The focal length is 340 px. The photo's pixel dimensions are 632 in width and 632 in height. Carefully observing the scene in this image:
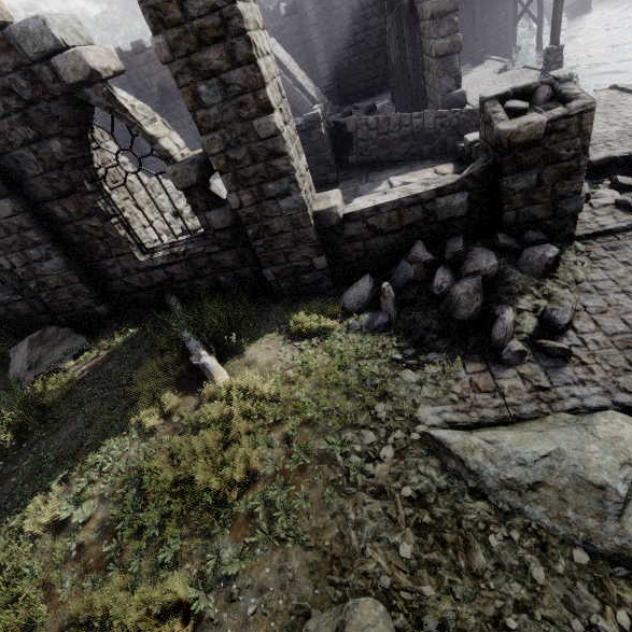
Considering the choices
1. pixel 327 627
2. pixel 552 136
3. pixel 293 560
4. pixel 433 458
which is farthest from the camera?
pixel 552 136

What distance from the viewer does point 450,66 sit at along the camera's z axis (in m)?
10.4

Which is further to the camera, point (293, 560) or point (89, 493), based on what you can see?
point (89, 493)

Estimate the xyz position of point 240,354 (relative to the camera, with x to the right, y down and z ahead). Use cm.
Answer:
(-136, 70, 632)

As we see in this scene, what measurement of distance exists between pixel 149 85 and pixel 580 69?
26142 mm

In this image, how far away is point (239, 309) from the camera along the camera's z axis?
7632 millimetres

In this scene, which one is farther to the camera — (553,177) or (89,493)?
(553,177)

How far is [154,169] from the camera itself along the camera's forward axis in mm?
19894

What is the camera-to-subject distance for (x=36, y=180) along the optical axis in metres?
6.67

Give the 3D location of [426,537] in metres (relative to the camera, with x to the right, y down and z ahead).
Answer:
(1.13, 2.26, 3.51)

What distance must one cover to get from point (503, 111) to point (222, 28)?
4.57m

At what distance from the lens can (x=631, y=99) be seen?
424 inches

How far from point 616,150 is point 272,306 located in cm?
968

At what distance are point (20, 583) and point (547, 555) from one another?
19.0 feet

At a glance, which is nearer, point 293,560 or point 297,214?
point 293,560

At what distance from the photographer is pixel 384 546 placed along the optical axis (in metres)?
3.51

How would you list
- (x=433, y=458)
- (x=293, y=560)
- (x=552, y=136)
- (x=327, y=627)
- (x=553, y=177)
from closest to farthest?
1. (x=327, y=627)
2. (x=293, y=560)
3. (x=433, y=458)
4. (x=552, y=136)
5. (x=553, y=177)

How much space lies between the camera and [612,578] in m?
3.09

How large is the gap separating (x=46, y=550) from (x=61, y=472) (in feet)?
3.42

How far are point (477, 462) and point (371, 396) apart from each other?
162cm

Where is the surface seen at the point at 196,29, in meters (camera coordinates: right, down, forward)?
(-1.65, -3.98, 4.79)

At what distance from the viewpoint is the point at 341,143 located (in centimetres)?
1177

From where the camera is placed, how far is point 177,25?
4.77 metres
